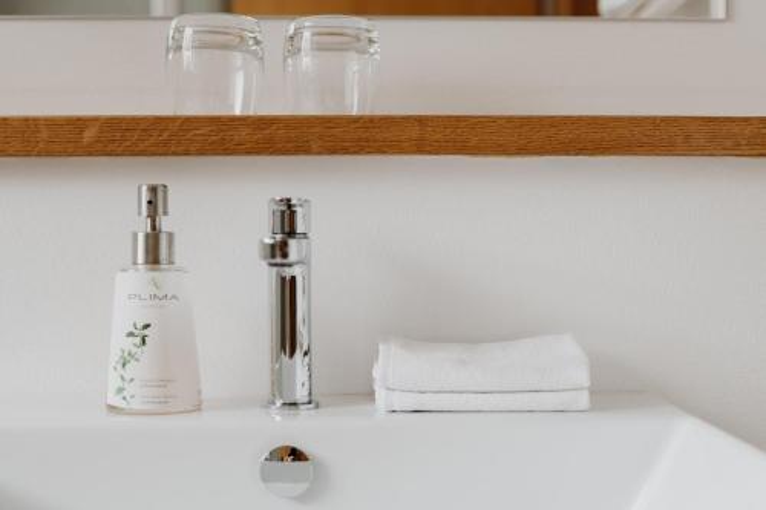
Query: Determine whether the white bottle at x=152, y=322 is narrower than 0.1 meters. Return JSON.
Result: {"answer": true}
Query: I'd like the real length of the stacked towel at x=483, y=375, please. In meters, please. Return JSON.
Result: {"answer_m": 0.17}
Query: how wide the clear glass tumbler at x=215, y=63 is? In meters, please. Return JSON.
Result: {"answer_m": 0.08}
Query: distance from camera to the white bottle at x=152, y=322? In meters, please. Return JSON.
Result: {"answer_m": 1.26}
